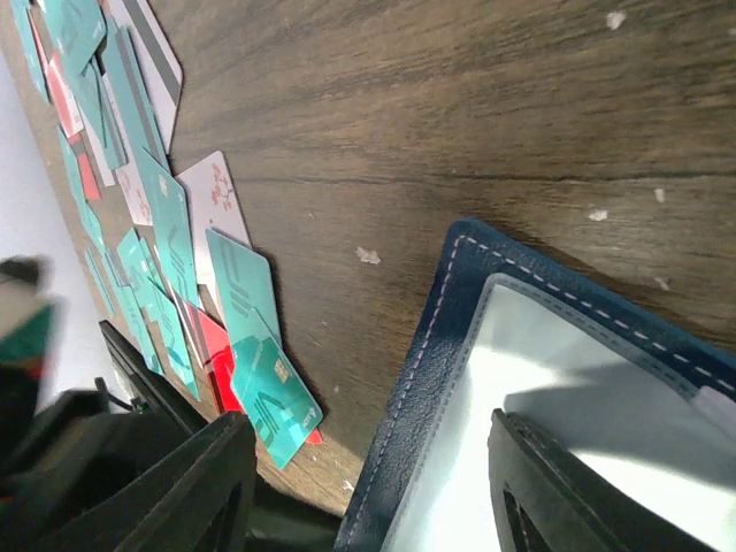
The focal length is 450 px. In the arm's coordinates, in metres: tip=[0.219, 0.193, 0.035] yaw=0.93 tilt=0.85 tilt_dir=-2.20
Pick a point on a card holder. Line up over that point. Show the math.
Card holder: at (484, 261)
Going straight down, the gripper lands at: (433, 398)
Error right in the picture ≈ 0.007 m
Error up in the picture ≈ 0.037 m
Picture right, in the arm's axes = (cos(yaw), sin(yaw)) = (cos(0.93), sin(0.93)) = (0.598, 0.802)
Picture up, in the arm's axes = (-sin(yaw), cos(yaw)) = (-0.802, 0.598)
Move = error right · picture right + error up · picture up = 0.007 · (0.598, 0.802) + 0.037 · (-0.802, 0.598) = (-0.025, 0.028) m
Goal = tip + move = (0.219, 0.193) + (-0.025, 0.028) = (0.194, 0.221) m
Distance to move = √((-0.025)² + 0.028²) = 0.038 m
Lined up before moving (within 0.02 m)? 0.038 ≥ 0.02, so no
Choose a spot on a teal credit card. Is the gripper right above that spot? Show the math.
Teal credit card: at (282, 408)
Going straight down, the gripper lands at: (433, 398)
Error right in the picture ≈ -0.088 m
Error up in the picture ≈ -0.066 m
Picture right, in the arm's axes = (cos(yaw), sin(yaw)) = (cos(0.93), sin(0.93)) = (0.598, 0.802)
Picture up, in the arm's axes = (-sin(yaw), cos(yaw)) = (-0.802, 0.598)
Move = error right · picture right + error up · picture up = -0.088 · (0.598, 0.802) + (-0.066) · (-0.802, 0.598) = (0.000, -0.110) m
Goal = tip + move = (0.219, 0.193) + (0.000, -0.110) = (0.219, 0.083) m
Distance to move = √(0.000² + (-0.110)²) = 0.110 m
Lined up (within 0.02 m)? 0.110 ≥ 0.02, so no
